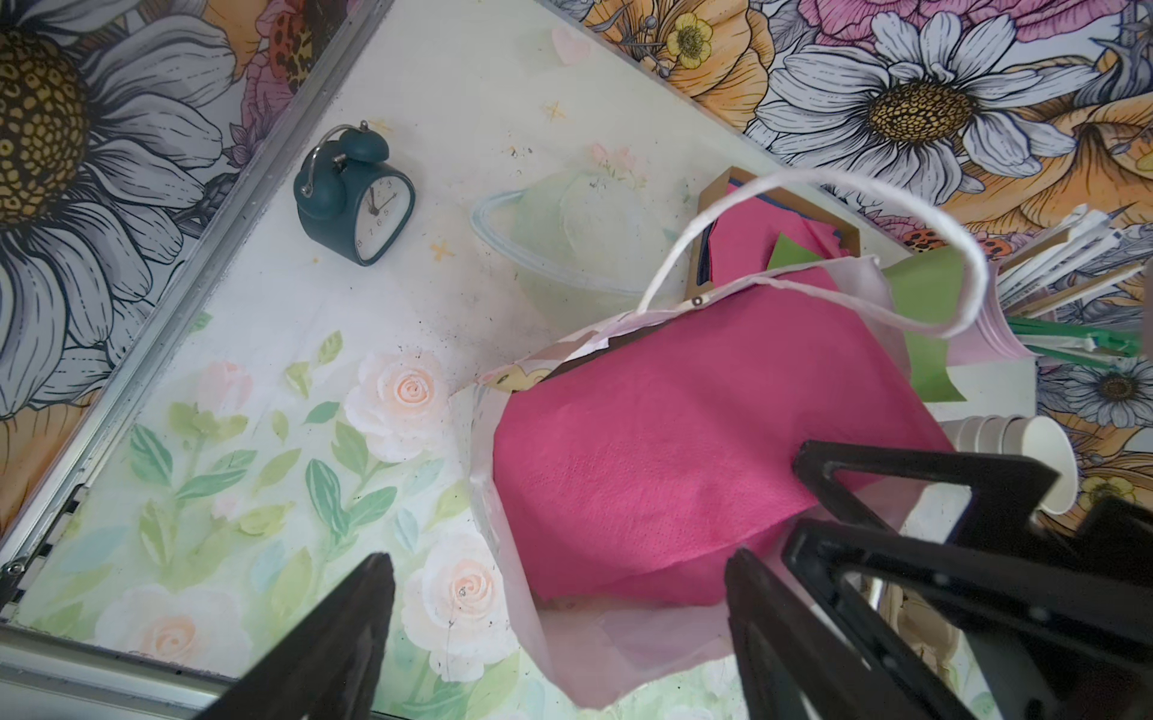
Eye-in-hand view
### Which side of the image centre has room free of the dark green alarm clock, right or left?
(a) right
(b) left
(a)

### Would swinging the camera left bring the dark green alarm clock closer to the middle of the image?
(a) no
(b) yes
(b)

